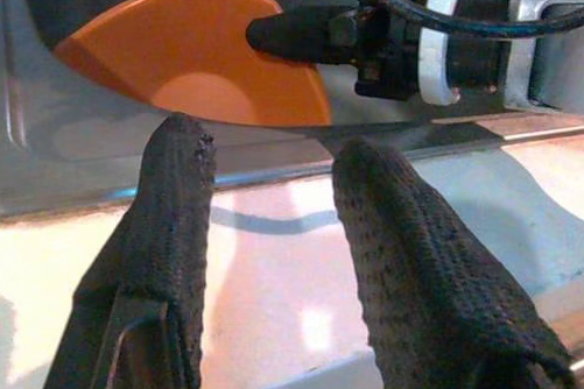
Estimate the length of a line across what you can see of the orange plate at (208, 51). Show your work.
Actual span ≈ 14.3 cm
Opposite edges: (72, 34), (310, 64)
Apparent span = √((310 − 72)² + (64 − 34)²) = 240 px
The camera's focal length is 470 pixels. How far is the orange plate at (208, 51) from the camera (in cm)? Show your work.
Depth = focal length × actual span / apparent span = 470 × 14.3 / 240 = 28.0 cm
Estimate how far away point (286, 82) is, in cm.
28.7
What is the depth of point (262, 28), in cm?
28.2
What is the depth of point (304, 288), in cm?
14.2
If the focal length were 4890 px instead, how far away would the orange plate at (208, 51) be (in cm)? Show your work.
Depth = focal length × actual span / apparent span = 4890 × 14.3 / 240 = 291.4 cm
